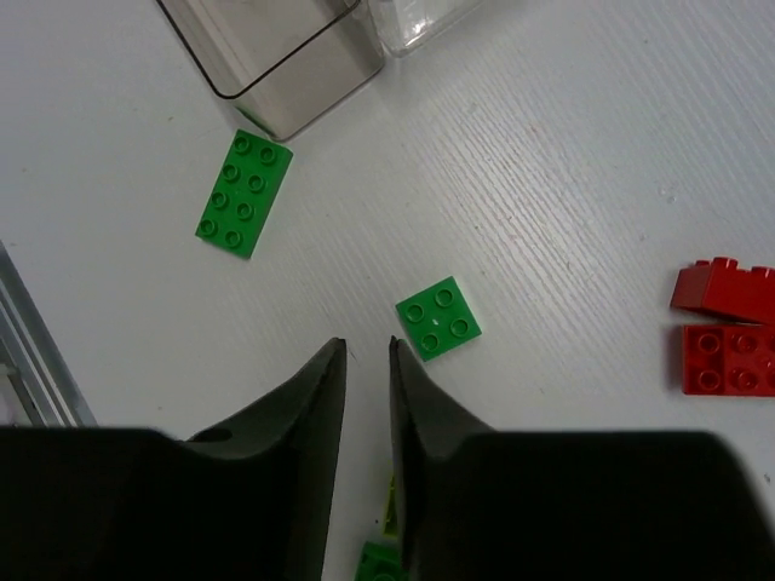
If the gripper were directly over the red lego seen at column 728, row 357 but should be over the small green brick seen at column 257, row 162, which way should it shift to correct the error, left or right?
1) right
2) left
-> 2
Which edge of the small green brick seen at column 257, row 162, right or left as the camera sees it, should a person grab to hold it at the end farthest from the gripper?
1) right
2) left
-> 2
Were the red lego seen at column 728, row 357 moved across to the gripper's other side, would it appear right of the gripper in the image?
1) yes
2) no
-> 2
